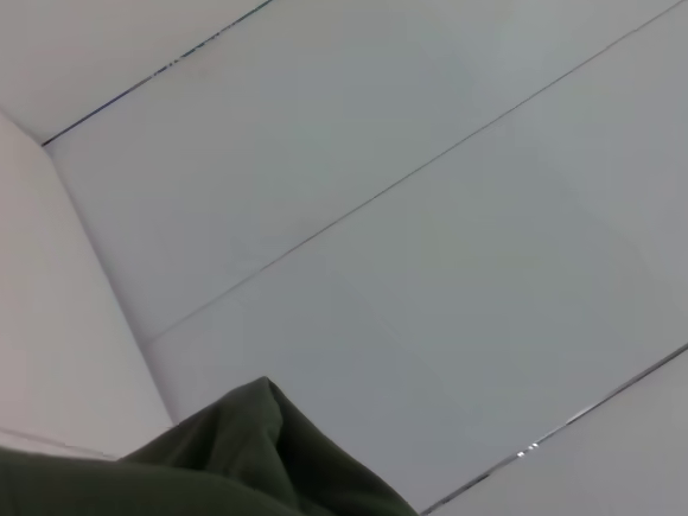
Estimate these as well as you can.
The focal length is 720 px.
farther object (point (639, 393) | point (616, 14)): point (616, 14)
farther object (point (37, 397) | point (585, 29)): point (585, 29)
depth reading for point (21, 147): 40.4 inches
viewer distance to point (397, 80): 41.1 inches
